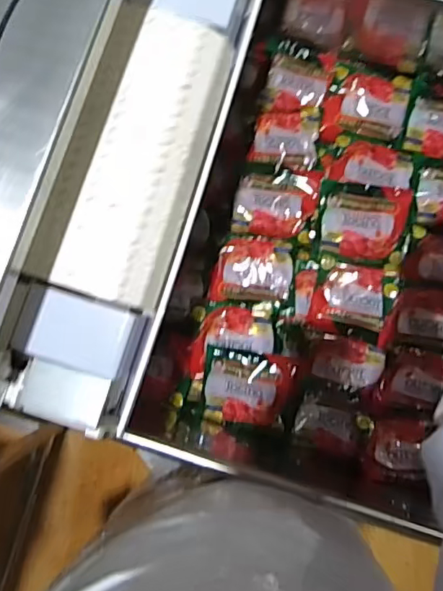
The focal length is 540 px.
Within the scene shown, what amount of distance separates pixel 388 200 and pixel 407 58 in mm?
247

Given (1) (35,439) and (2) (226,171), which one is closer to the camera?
(2) (226,171)

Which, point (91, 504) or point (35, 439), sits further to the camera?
point (91, 504)

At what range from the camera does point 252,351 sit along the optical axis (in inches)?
34.89

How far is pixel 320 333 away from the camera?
2.857 feet

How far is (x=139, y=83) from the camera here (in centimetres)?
53.2

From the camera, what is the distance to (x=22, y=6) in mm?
439

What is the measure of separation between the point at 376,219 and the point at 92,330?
0.516m

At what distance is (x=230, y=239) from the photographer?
0.882m

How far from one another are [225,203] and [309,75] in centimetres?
25.8

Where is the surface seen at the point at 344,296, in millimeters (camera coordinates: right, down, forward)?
(197, -3, 865)

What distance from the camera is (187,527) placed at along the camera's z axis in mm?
463

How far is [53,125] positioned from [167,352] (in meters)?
0.513

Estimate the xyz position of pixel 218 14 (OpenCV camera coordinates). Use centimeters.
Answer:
(-0.3, -29.7, 53.9)

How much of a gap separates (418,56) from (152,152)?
584mm

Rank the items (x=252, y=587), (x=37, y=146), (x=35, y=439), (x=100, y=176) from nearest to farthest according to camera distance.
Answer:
1. (x=252, y=587)
2. (x=37, y=146)
3. (x=100, y=176)
4. (x=35, y=439)

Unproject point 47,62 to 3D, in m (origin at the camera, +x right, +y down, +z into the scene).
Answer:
(-0.149, -0.200, 0.441)

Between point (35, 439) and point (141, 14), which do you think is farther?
point (35, 439)

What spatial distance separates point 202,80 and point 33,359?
12.96 inches

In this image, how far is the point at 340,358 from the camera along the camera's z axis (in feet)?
2.840

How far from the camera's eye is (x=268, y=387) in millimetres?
885

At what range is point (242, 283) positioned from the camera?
88.6cm

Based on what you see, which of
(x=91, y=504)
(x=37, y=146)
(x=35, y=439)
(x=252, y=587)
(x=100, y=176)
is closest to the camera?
(x=252, y=587)
